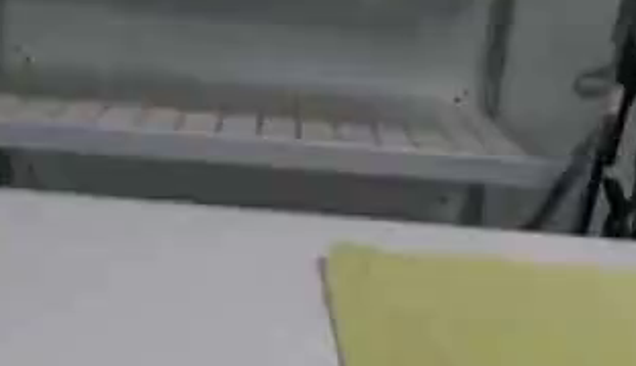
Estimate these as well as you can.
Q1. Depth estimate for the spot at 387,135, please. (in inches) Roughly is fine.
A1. 42in

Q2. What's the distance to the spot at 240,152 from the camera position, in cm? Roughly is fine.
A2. 95cm

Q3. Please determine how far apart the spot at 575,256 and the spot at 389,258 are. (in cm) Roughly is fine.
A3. 15cm

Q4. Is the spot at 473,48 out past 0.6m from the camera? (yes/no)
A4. Yes

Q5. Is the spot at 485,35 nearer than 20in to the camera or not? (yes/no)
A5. No

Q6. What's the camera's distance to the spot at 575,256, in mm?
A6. 479mm

